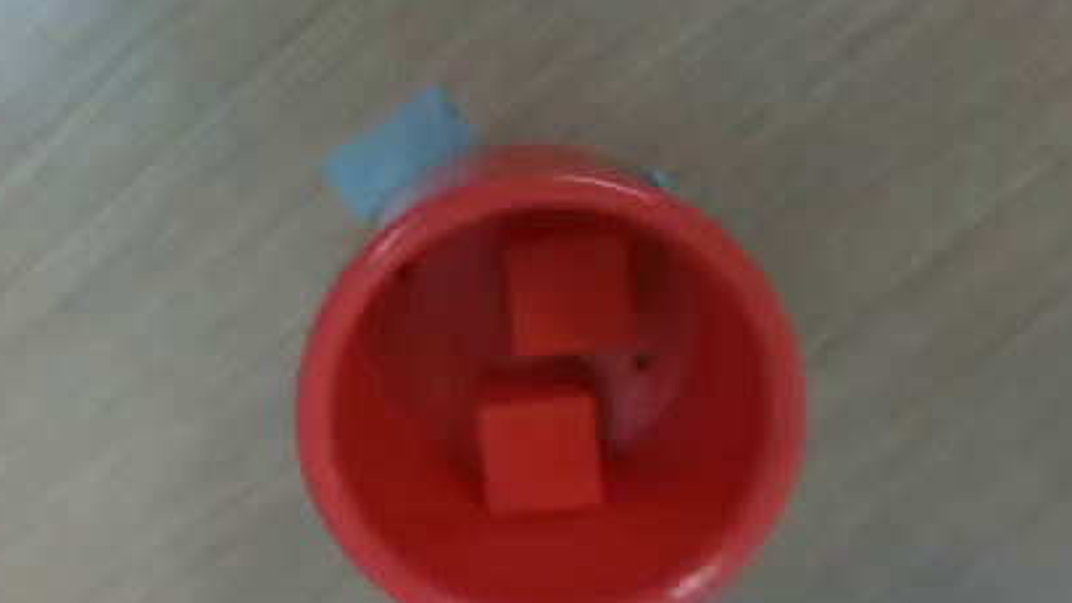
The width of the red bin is 9.4 centimetres.
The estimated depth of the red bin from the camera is 33.6 centimetres.
